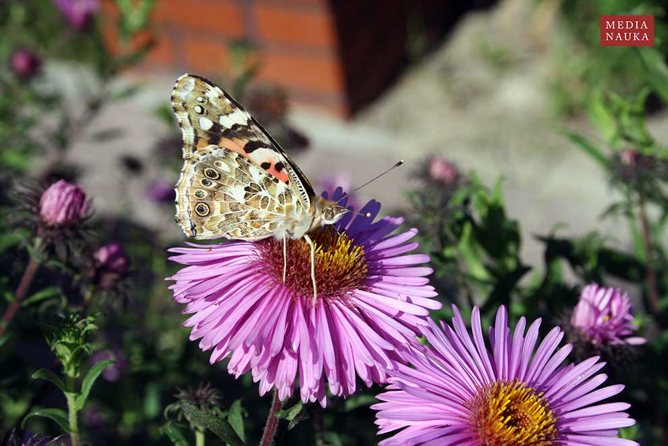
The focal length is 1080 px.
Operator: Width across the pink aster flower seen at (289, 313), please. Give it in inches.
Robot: 1.7 in.
